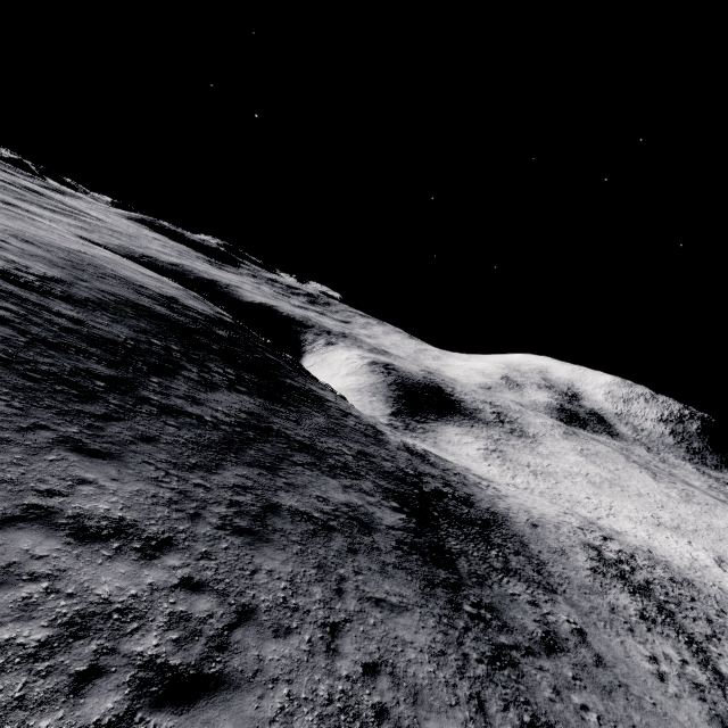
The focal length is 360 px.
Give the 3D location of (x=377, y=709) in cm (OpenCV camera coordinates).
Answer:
(25, 651, 687)

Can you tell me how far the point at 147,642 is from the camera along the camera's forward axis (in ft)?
18.3

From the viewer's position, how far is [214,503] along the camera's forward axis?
31.9 feet

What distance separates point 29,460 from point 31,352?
5313 mm

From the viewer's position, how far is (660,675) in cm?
1634

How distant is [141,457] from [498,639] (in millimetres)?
12550

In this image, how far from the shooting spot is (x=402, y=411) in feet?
258

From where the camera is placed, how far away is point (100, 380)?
11.9m

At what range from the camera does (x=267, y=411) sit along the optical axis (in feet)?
60.9

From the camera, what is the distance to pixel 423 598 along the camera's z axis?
11.7m

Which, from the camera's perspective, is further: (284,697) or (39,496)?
(39,496)

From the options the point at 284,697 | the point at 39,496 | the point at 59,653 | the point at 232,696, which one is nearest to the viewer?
the point at 59,653

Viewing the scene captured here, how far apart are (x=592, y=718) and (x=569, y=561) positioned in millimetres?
15901

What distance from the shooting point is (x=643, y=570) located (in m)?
29.8

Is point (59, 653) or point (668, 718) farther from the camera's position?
point (668, 718)

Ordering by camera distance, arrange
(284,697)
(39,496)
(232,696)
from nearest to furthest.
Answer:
(232,696)
(284,697)
(39,496)

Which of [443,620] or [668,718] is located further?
[668,718]

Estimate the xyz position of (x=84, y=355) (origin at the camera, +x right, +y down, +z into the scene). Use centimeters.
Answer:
(-974, -30, 1270)

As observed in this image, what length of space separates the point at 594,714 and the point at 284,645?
10.9 metres

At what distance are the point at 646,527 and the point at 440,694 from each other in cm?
5914

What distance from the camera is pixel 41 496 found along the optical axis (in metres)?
6.82

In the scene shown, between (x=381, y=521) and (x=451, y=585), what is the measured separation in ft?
11.3

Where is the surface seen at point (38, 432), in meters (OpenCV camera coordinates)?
(-7.39, 1.56, 8.26)
